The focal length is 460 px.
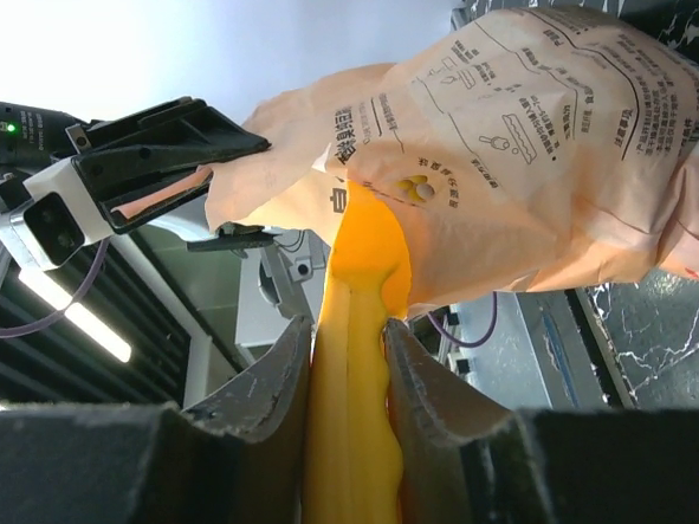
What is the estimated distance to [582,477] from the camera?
31 mm

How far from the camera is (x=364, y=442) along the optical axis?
0.097 meters

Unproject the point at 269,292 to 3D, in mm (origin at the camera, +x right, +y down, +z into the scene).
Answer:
(-144, 55, 839)

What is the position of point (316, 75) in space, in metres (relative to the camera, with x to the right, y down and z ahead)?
(-0.058, -0.329, 0.815)

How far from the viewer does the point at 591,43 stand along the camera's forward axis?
9.79 inches

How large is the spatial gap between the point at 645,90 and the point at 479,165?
9.2cm

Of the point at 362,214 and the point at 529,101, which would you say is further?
the point at 529,101

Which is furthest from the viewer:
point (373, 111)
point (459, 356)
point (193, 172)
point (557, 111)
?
point (459, 356)

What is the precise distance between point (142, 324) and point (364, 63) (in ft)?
12.124

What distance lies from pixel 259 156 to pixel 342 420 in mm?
212

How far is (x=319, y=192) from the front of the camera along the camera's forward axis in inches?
9.41

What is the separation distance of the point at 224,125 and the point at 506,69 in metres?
0.187

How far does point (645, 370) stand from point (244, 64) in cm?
73.2

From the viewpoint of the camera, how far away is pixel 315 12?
0.722 meters

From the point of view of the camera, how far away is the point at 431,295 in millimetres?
194

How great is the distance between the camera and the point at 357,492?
89 mm

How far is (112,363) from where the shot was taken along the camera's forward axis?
365.1 centimetres

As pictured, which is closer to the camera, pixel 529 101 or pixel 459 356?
pixel 529 101

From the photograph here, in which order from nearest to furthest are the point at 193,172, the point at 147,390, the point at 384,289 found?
the point at 384,289 < the point at 193,172 < the point at 147,390

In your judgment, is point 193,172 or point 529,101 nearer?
point 529,101

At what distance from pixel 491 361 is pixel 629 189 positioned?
583 millimetres

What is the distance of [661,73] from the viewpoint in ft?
0.734

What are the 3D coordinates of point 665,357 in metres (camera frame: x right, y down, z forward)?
(0.213, 0.065, 0.304)
